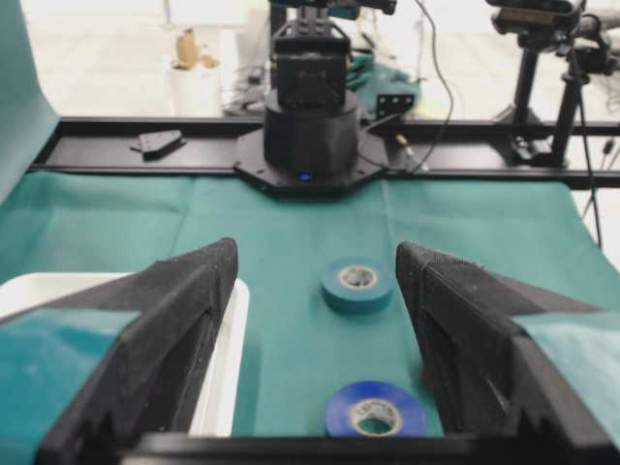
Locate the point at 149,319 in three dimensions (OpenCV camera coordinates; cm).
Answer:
(-2.5, 1.5, 10.1)

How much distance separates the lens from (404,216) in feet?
2.482

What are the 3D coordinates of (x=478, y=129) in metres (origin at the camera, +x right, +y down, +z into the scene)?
(0.279, -0.155, 0.966)

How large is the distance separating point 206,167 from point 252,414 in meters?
0.457

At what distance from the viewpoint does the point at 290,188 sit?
2.577ft

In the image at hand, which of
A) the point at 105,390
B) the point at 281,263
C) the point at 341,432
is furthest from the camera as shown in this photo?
the point at 281,263

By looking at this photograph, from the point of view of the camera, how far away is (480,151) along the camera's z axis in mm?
916

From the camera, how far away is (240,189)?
0.816m

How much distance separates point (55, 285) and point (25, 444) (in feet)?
1.719

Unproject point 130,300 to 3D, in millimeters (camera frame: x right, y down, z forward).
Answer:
(-30, 13, 109)

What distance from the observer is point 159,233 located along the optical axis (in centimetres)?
72.1

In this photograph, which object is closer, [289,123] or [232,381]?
[232,381]

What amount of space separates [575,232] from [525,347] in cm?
69.8

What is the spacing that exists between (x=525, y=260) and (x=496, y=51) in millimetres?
3157

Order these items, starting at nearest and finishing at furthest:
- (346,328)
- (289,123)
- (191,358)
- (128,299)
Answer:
1. (128,299)
2. (191,358)
3. (346,328)
4. (289,123)

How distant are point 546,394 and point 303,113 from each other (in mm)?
699

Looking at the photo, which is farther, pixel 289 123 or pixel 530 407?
pixel 289 123

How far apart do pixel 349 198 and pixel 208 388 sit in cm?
36.6

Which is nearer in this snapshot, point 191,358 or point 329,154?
point 191,358

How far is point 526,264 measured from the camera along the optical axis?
26.25 inches

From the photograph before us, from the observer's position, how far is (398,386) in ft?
1.681

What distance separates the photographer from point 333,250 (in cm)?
69.0

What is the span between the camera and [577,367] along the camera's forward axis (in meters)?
0.088
